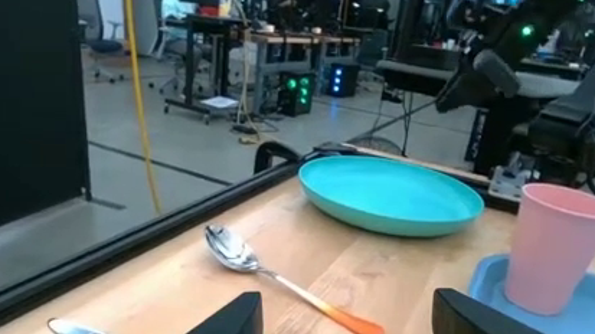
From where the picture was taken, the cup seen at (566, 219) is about 39.6 cm away.
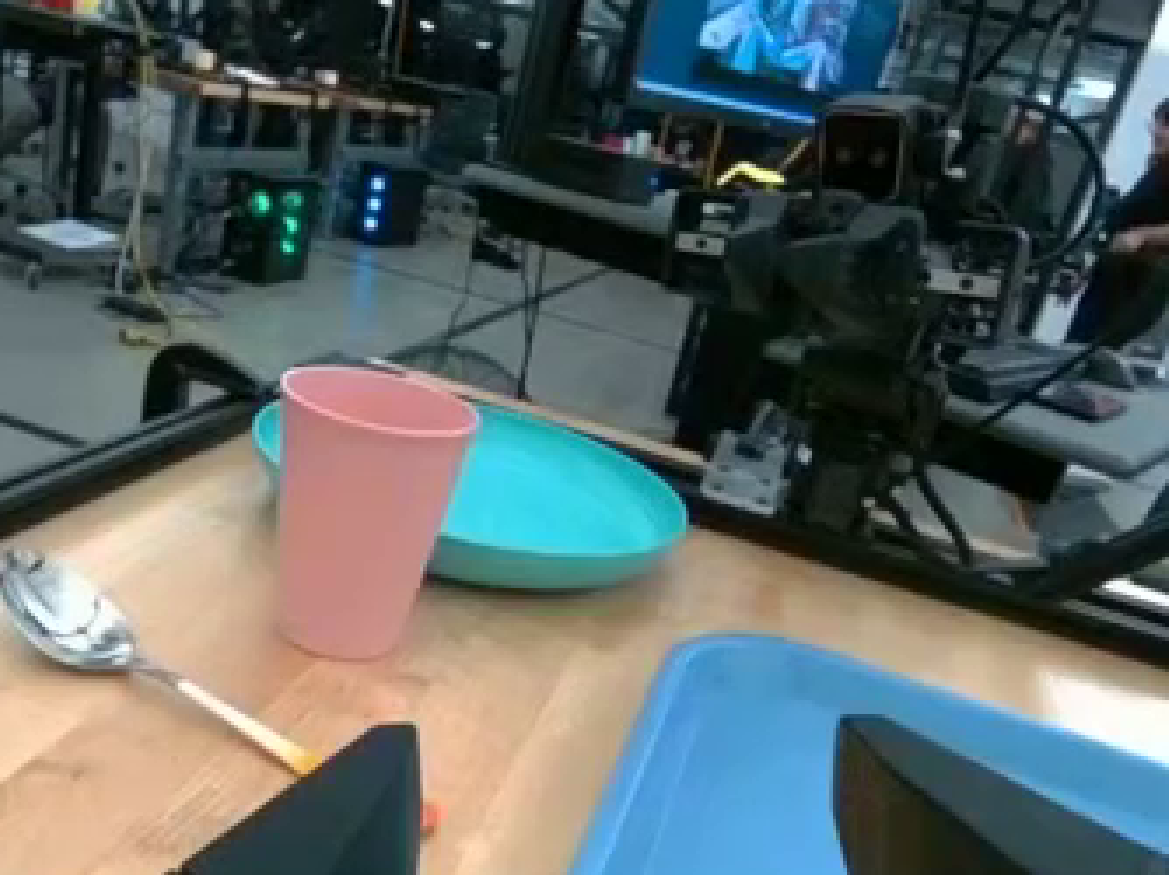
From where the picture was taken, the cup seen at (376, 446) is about 44.1 cm away.
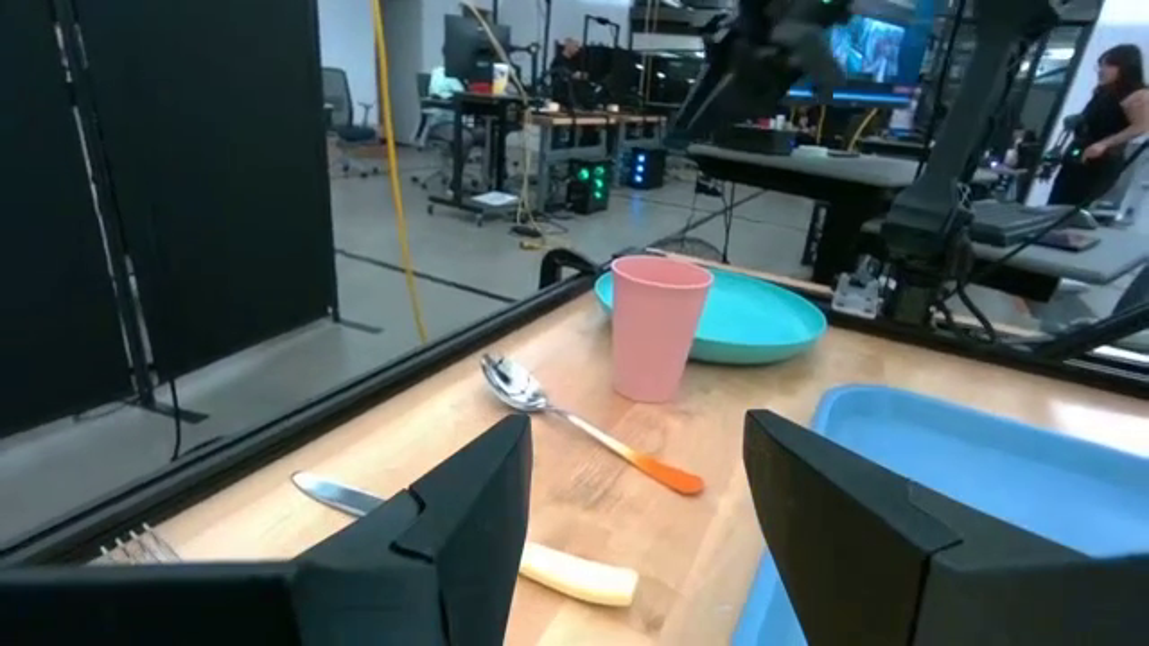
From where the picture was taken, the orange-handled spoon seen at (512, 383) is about 45.7 cm away.
